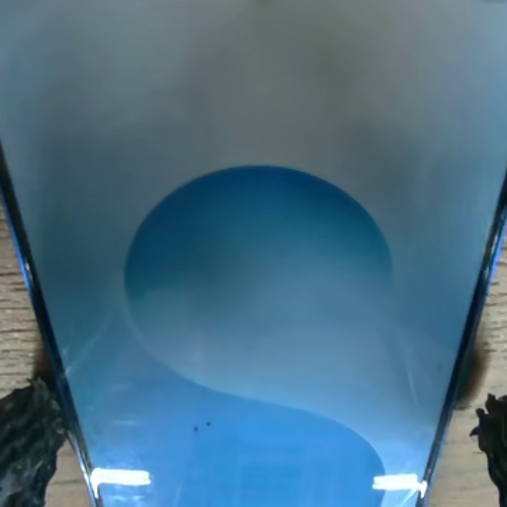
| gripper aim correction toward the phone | Left by 0.003m and up by 0.056m |
